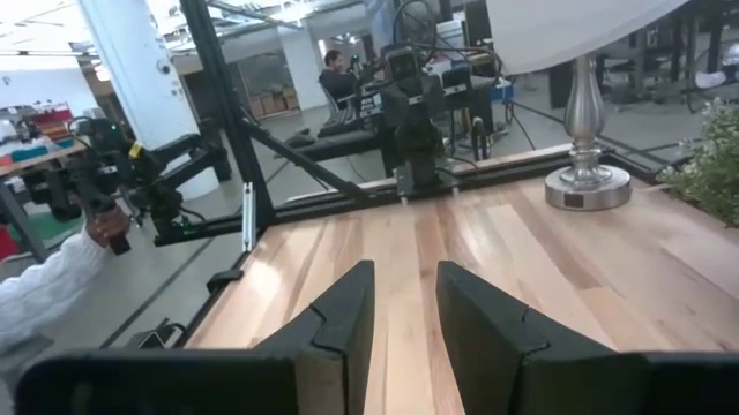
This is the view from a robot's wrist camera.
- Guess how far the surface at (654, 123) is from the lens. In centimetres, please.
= 325.0
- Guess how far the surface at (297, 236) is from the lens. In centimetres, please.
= 74.9
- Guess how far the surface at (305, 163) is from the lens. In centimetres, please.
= 78.8
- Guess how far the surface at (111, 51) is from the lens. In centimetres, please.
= 326.1
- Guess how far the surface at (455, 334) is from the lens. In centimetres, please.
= 8.9
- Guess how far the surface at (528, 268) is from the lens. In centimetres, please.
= 48.8
